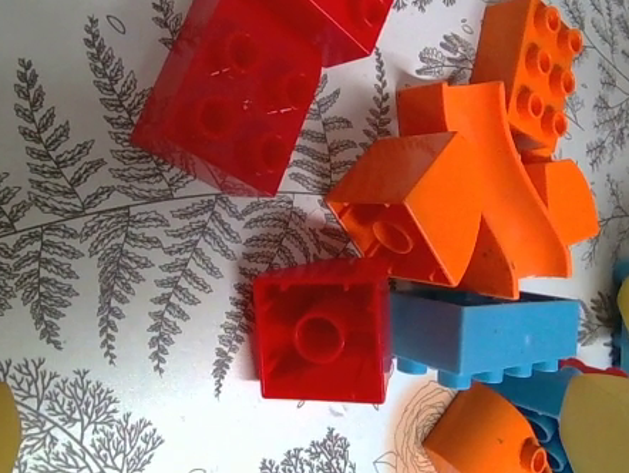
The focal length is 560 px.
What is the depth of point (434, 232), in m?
0.143
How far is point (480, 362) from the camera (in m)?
0.156
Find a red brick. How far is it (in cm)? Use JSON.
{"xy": [319, 332], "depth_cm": 14.3}
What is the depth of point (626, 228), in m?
0.275
